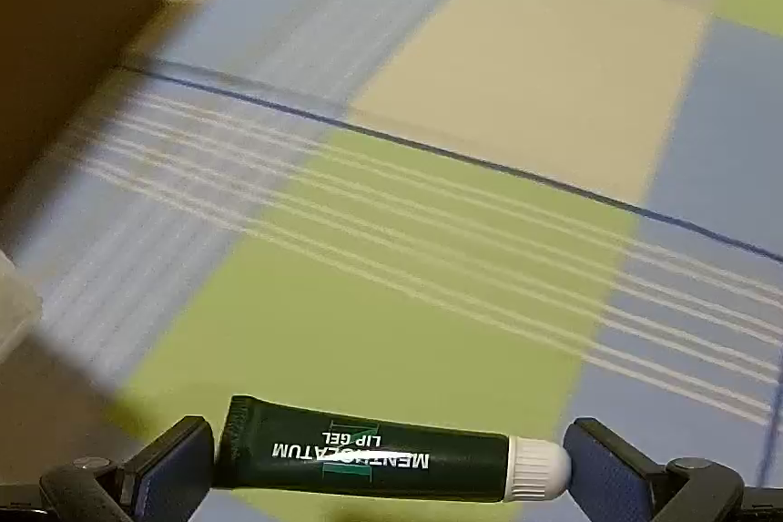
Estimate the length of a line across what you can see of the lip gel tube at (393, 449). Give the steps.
Real size ≈ 1.6 cm
Opposite edges: (390, 498), (395, 422)
Apparent size = sqrt((395 - 390)^2 + (498 - 422)^2) = 76 px
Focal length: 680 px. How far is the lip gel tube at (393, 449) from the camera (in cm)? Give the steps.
Depth = focal length * real size / apparent size = 680 * 1.6 / 76 = 14.3 cm
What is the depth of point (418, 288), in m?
0.265
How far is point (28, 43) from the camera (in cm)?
30.0
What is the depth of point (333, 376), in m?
0.244
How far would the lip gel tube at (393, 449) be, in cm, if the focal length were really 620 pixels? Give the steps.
Depth = focal length * real size / apparent size = 620 * 1.6 / 76 = 13.1 cm
